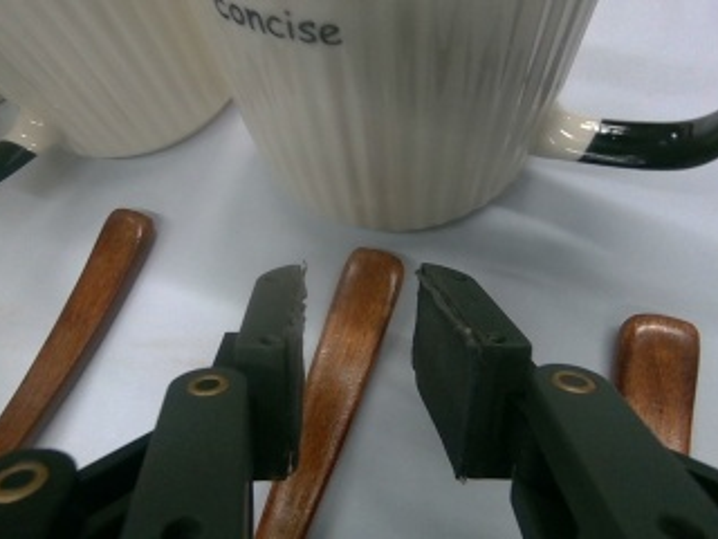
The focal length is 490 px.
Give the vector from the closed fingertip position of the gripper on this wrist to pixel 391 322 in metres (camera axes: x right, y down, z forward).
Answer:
(0.010, 0.005, 0.018)

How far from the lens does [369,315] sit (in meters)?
0.126

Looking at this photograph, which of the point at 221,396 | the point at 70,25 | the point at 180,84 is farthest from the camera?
the point at 180,84

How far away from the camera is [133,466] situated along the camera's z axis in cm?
6.2

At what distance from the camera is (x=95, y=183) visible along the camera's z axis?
0.518ft

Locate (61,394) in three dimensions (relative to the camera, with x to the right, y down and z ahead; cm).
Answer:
(-8.1, 3.4, 12.5)

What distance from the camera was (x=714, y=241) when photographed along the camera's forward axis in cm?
13.2

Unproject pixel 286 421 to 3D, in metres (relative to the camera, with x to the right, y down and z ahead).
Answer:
(-0.011, 0.023, 0.073)

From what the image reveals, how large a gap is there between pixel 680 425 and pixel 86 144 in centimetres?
17.5

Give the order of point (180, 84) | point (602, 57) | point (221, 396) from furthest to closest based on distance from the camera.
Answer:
point (602, 57)
point (180, 84)
point (221, 396)

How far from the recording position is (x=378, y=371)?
0.411 feet

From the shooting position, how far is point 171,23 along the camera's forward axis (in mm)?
125

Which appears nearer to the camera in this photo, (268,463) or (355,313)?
(268,463)

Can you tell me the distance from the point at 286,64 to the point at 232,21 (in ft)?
0.037

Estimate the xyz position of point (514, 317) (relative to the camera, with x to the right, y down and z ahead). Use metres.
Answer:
(0.039, 0.012, 0.128)

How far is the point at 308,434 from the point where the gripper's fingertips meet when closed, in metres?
0.033

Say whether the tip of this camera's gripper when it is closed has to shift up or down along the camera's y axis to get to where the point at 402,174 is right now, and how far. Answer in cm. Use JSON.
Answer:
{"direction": "up", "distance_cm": 3.0}

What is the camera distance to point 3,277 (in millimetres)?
146

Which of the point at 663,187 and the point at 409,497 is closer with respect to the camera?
the point at 409,497

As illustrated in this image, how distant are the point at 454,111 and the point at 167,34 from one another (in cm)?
8.3

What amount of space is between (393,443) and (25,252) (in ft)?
0.427

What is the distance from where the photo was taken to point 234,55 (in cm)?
8.9

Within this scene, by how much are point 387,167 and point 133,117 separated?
0.083m

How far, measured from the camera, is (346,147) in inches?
3.95

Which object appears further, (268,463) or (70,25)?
(70,25)

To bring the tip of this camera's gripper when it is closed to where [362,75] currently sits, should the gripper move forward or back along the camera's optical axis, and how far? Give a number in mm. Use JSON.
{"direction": "back", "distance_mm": 31}

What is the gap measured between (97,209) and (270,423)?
117 mm
